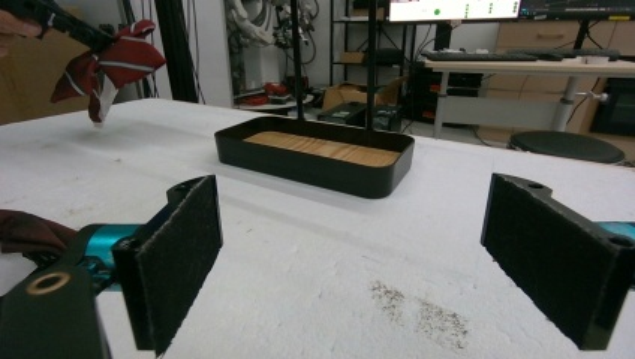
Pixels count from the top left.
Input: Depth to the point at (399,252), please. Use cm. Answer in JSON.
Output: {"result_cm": 21.4}
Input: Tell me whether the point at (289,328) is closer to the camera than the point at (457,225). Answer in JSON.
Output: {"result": true}
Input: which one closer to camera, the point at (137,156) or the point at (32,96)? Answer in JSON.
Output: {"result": "point at (137,156)"}
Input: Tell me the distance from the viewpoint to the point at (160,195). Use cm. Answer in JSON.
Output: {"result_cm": 28.8}
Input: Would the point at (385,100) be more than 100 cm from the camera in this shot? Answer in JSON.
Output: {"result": true}
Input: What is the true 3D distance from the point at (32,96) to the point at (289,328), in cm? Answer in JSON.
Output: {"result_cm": 188.4}
